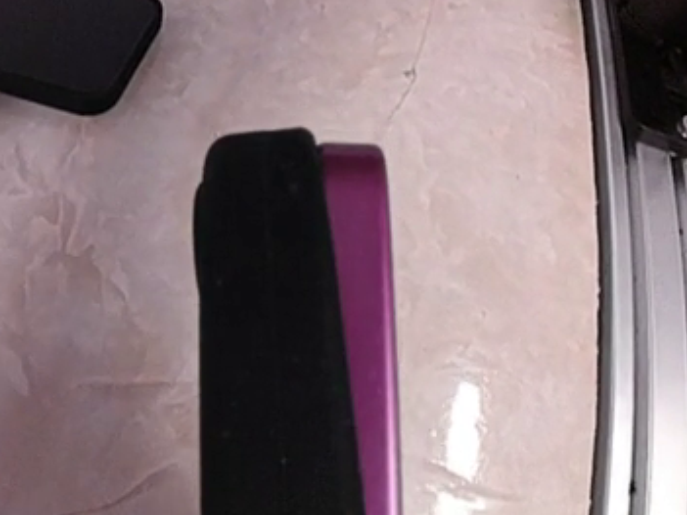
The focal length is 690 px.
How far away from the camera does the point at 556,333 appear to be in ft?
0.873

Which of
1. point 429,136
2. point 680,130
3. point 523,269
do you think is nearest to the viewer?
point 523,269

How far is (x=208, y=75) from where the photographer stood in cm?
29.8

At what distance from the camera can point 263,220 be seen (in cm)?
6.2

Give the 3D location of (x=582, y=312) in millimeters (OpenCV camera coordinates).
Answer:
(98, 23, 274)

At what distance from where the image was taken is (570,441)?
0.243 m

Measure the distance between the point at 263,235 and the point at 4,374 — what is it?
190 millimetres

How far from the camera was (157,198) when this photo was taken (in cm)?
26.0

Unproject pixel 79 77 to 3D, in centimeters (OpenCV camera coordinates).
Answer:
(-11.1, -7.5, 27.0)

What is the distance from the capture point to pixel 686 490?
239 millimetres

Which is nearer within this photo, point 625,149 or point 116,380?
point 116,380

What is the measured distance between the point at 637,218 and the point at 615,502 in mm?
139

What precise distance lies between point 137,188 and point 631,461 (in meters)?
0.218

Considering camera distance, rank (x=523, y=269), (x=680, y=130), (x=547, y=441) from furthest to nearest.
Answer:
(x=680, y=130) → (x=523, y=269) → (x=547, y=441)

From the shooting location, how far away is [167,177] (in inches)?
10.47

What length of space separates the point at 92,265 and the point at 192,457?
0.079 meters

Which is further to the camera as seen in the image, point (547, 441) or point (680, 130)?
point (680, 130)

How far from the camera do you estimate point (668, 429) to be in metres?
0.252

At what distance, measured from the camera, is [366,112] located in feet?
1.001

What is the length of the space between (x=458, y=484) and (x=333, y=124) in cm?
15.9

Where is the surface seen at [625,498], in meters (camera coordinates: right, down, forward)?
(0.105, 0.090, 0.234)

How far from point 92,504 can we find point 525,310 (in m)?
0.175

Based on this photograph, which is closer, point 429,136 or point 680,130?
point 429,136
